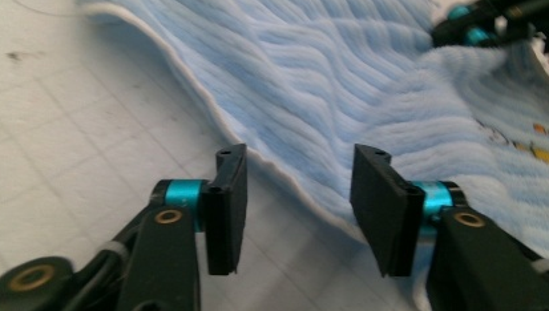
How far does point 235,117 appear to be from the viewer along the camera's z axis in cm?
12.9

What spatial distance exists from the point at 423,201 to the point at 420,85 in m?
0.148

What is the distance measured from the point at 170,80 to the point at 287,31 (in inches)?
3.36

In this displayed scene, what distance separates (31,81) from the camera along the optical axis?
12.1cm

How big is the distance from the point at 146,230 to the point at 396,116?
0.154 metres

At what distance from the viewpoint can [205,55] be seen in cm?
14.8

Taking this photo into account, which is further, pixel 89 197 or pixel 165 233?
pixel 89 197

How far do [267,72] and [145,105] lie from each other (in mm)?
59

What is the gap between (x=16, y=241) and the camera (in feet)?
0.290

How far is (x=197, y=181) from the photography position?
80 millimetres

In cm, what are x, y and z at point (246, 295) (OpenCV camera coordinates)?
(-0.9, 4.7, 9.7)

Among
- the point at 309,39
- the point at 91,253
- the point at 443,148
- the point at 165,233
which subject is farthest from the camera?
the point at 309,39

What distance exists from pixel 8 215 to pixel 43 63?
0.074m

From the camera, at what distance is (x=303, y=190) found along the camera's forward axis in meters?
0.107

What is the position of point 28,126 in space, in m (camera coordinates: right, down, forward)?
(-0.095, -0.011, 0.110)

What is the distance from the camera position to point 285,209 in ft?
0.392

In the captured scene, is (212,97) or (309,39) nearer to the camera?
(212,97)

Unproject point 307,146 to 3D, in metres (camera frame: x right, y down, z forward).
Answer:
(0.015, -0.004, 0.128)

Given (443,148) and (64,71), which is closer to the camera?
(64,71)

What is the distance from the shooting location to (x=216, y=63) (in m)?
0.147

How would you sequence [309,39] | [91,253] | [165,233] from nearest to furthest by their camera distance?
[165,233] → [91,253] → [309,39]

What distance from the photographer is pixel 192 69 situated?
5.32 inches
